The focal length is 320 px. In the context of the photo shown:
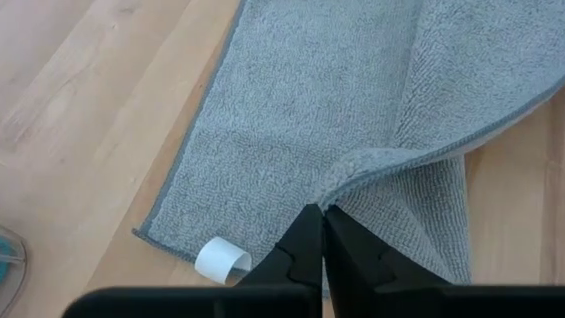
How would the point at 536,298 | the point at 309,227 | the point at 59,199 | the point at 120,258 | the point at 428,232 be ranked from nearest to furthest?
the point at 536,298 < the point at 309,227 < the point at 428,232 < the point at 120,258 < the point at 59,199

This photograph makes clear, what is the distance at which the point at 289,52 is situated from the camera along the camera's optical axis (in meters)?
0.243

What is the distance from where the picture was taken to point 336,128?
21.0 centimetres

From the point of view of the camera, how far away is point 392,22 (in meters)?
0.238

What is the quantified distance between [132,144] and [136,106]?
3.3 centimetres

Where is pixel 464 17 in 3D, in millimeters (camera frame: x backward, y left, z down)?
(-196, -113, -88)

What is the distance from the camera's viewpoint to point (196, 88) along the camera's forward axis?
24.3cm

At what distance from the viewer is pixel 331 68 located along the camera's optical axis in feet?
0.756

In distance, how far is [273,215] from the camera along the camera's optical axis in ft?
0.619

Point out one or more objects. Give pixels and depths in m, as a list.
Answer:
- white tag [220, 259]: 0.167 m

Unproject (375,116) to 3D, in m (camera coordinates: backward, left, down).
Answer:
(-0.209, -0.061, -0.028)

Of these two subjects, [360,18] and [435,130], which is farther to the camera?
[360,18]

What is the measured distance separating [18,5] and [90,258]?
0.279 meters

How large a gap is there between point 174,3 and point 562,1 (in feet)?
0.948

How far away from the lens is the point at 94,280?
19.1 cm

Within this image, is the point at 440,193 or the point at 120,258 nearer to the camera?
the point at 440,193

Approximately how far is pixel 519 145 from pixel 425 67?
74 mm

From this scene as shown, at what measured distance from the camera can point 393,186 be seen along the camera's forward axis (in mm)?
153
